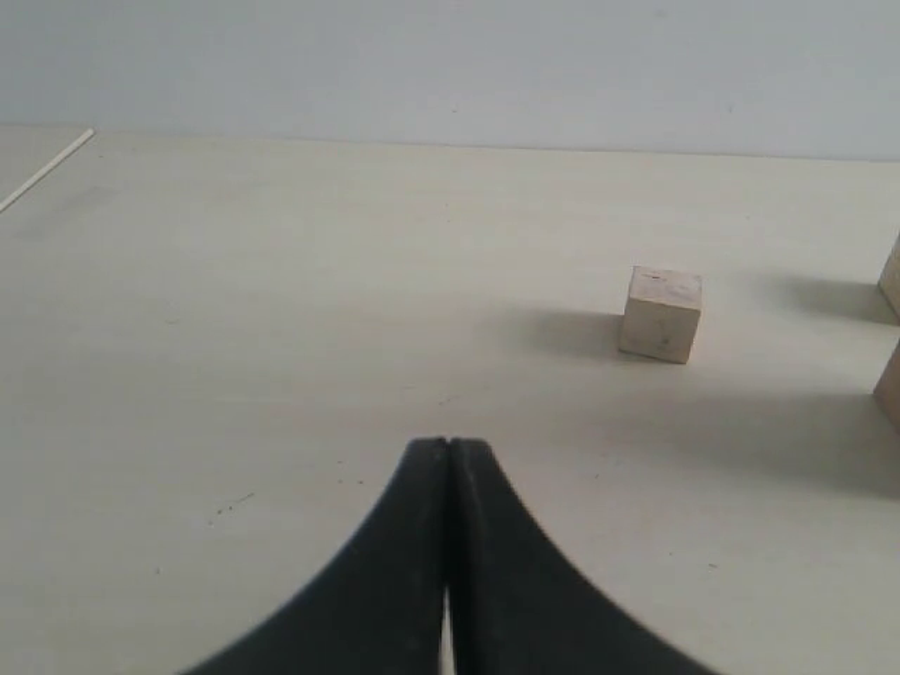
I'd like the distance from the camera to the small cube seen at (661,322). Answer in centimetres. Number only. 39.8
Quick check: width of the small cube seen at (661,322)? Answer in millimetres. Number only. 40
